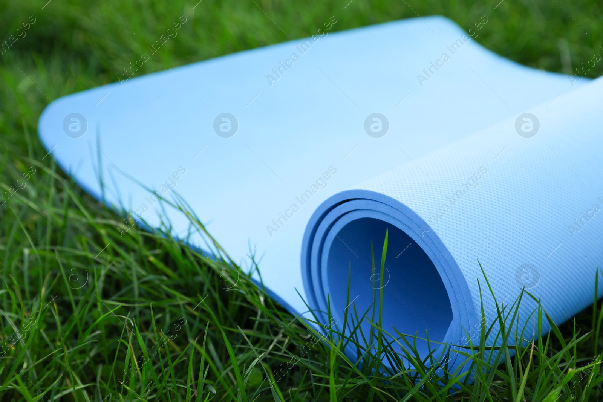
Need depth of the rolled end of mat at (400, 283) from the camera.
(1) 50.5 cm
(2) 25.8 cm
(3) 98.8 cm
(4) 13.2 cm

1

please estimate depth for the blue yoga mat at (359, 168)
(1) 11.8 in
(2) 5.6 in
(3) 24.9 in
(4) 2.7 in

3

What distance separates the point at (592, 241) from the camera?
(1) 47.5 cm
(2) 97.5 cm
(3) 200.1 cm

1

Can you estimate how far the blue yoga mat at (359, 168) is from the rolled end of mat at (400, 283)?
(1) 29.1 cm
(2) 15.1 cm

2

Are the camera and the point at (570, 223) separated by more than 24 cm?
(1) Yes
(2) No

1

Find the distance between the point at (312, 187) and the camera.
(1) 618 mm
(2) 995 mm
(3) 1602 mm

1

